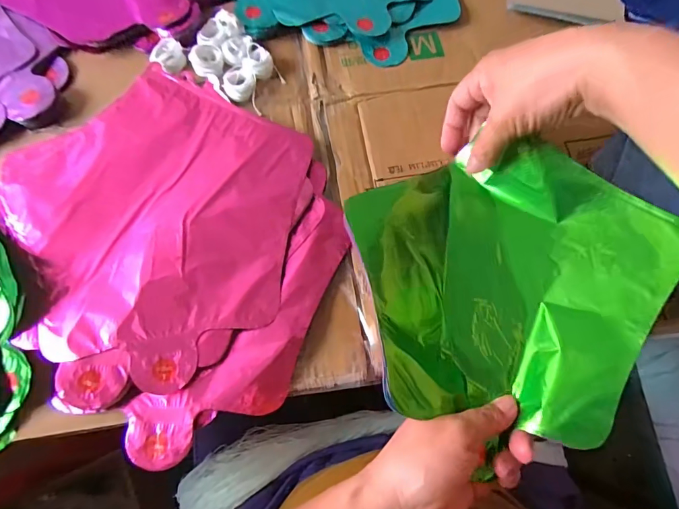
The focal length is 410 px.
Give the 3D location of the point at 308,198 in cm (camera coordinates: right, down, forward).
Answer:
(-2.5, -4.5, 33.1)

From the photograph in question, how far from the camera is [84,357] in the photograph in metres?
0.282

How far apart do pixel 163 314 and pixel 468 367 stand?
0.223 meters

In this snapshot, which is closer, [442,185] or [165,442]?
[165,442]

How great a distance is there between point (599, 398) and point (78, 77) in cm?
49.5

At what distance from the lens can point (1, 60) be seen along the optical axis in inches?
15.27

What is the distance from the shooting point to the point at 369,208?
319mm

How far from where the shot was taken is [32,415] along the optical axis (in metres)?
0.284

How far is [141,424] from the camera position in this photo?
0.275 meters

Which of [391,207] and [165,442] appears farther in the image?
[391,207]

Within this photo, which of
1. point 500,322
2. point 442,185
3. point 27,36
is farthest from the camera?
point 27,36

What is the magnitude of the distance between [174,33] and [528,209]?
354 millimetres

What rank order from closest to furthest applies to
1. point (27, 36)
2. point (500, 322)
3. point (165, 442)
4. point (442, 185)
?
point (165, 442) < point (500, 322) < point (442, 185) < point (27, 36)

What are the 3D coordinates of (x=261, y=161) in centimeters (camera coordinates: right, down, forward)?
(-6.3, -7.5, 33.6)

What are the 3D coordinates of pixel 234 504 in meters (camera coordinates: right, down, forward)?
(-0.107, 0.255, 0.409)

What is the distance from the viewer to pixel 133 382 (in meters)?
0.279

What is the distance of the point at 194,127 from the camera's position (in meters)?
0.354

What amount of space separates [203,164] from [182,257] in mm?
81

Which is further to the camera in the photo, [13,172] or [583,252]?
[13,172]

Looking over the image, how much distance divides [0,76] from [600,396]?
54.6 centimetres

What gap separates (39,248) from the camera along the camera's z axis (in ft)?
1.050

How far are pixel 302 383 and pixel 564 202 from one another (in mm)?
236

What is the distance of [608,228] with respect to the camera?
28.2 centimetres
